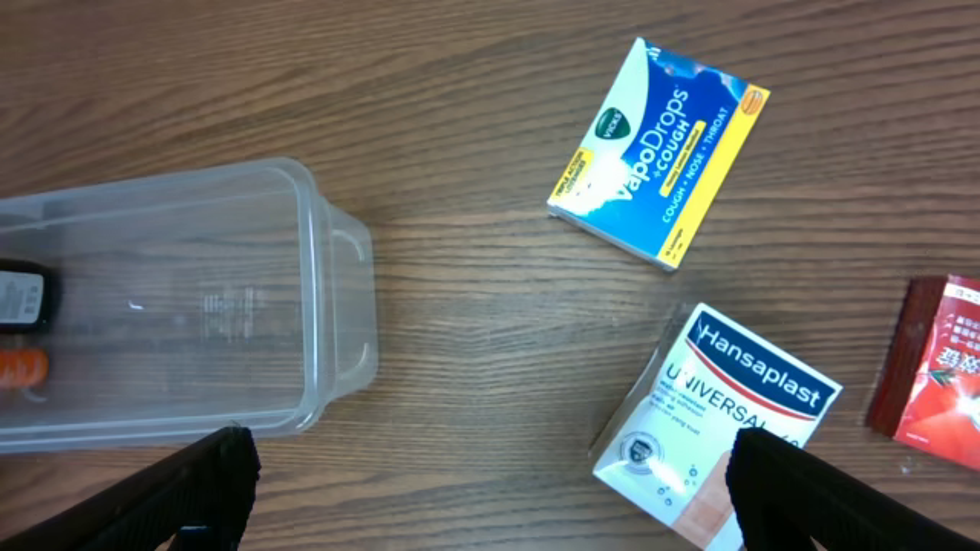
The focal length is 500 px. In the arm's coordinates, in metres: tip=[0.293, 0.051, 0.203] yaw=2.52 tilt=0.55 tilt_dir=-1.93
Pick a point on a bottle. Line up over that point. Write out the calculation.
Bottle: at (25, 276)
Going straight down, the gripper lands at: (543, 366)
Error right in the picture ≈ -0.364 m
Error up in the picture ≈ 0.058 m
Picture right, in the arm's axes = (cos(yaw), sin(yaw)) = (cos(2.52), sin(2.52)) = (-0.813, 0.582)
Picture up, in the arm's axes = (-sin(yaw), cos(yaw)) = (-0.582, -0.813)
Move = error right · picture right + error up · picture up = -0.364 · (-0.813, 0.582) + 0.058 · (-0.582, -0.813) = (0.262, -0.259) m
Target = tip + move = (0.293, 0.051) + (0.262, -0.259) = (0.555, -0.208) m
Length of the move = √(0.262² + (-0.259)²) = 0.368 m
Lined up to begin with (within 0.02 m)? 0.368 ≥ 0.02, so no
